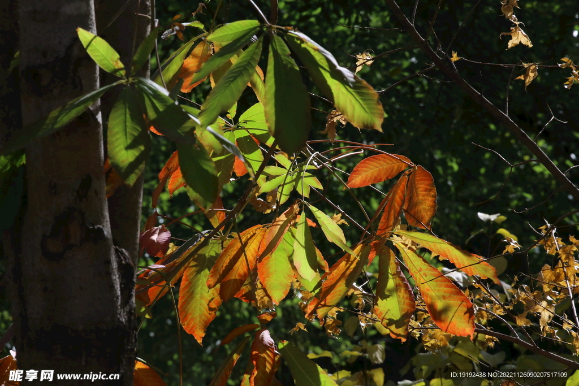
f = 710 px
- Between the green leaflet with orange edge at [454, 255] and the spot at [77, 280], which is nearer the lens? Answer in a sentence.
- Of the spot at [77, 280] and the green leaflet with orange edge at [454, 255], nearest the camera position is the spot at [77, 280].
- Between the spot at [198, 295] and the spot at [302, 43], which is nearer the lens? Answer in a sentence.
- Of the spot at [302, 43] and the spot at [198, 295], nearest the camera position is the spot at [302, 43].
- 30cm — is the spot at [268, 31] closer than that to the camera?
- no
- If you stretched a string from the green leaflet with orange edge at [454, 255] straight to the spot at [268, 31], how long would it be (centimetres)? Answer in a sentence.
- The estimated distance from the spot at [268, 31] to the green leaflet with orange edge at [454, 255] is 32.2cm.
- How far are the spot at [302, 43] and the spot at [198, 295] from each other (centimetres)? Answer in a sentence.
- distance from the spot at [302, 43] to the spot at [198, 295] is roughly 35.0cm
